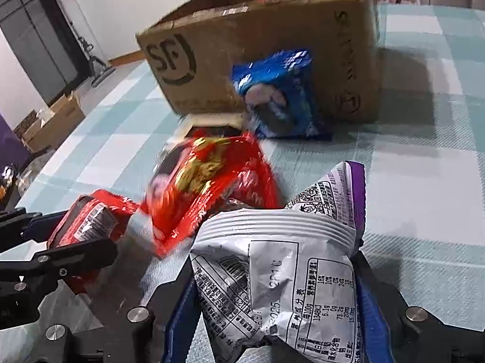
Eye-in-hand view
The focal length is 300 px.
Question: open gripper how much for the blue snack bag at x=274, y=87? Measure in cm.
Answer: around 5.1 centimetres

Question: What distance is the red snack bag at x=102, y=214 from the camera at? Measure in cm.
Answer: around 17.7 centimetres

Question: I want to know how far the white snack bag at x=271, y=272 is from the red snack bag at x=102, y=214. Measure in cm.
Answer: around 14.4 centimetres

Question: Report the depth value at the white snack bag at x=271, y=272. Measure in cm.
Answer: around 9.3 centimetres

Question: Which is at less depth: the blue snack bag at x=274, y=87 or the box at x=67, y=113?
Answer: the blue snack bag

